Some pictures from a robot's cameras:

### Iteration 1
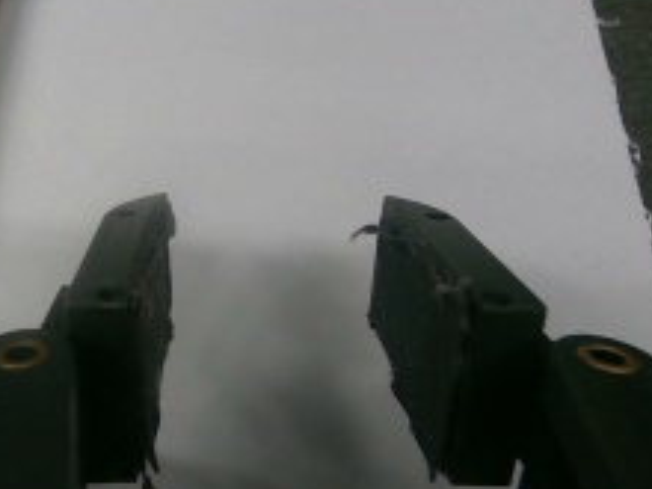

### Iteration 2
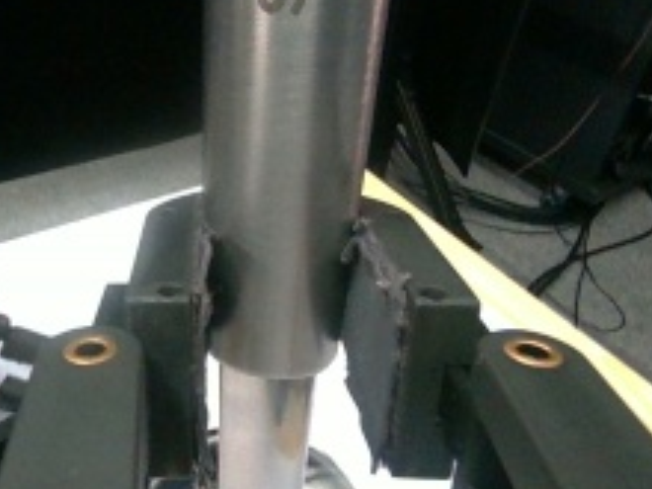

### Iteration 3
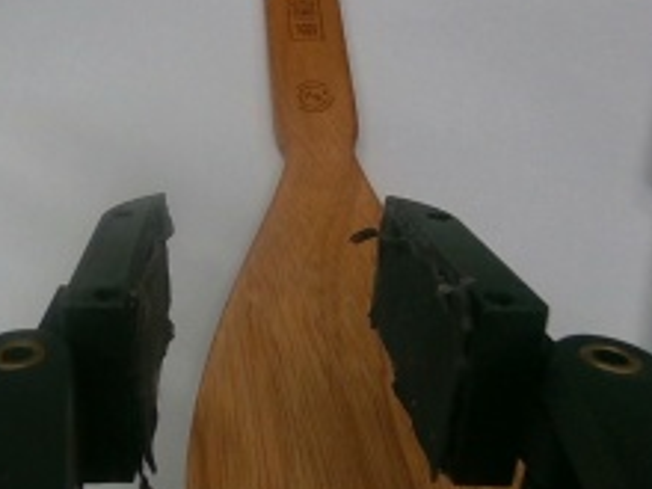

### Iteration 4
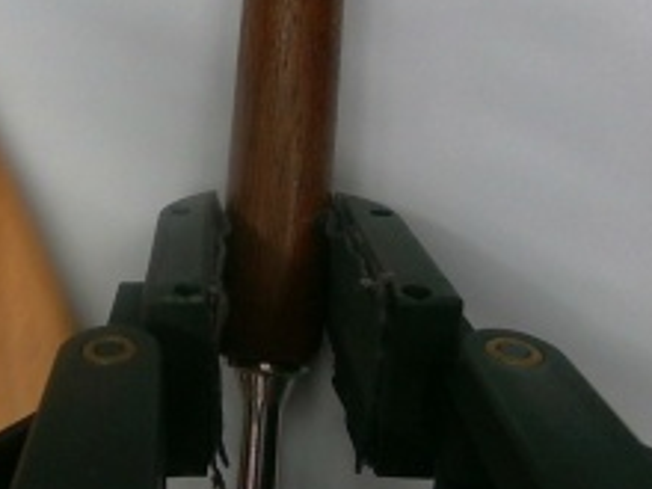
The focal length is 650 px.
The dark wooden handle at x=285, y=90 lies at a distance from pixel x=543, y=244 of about 5.9 centimeters.
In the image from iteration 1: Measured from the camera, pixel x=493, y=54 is 18.6 centimeters away.
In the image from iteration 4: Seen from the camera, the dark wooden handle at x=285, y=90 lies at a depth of 9.5 centimeters.
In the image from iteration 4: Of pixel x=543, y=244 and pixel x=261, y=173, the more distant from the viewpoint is pixel x=543, y=244.
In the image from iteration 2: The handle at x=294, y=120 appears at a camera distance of 8.5 centimeters.
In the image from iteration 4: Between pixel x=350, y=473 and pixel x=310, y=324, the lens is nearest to pixel x=310, y=324.
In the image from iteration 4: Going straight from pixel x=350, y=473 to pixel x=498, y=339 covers 5.3 centimeters.
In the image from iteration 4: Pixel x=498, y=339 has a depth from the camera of 7.9 centimeters.
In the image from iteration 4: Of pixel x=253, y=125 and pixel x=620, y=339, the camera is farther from pixel x=620, y=339.
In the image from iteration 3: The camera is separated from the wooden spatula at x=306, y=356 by 15.9 centimeters.
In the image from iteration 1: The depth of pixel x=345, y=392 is 13.5 centimeters.
